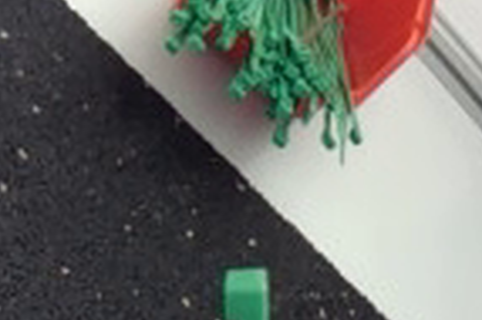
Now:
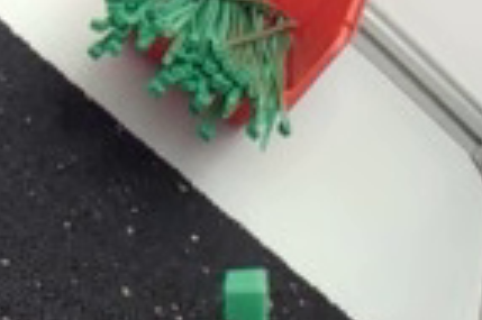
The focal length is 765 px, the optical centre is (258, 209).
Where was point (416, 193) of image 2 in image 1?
[452, 193]
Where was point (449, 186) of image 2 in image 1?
[478, 183]
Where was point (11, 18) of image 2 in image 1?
out of view
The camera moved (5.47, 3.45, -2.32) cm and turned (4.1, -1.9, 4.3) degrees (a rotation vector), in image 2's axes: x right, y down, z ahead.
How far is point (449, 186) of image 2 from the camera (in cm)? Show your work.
Match in image 1: (478, 183)
Lens distortion: too large to triangulate
Estimated depth ≈ 75.7 cm
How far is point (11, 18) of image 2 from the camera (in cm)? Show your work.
Match in image 1: out of view, so can't triangulate
Estimated depth ≈ 50.3 cm
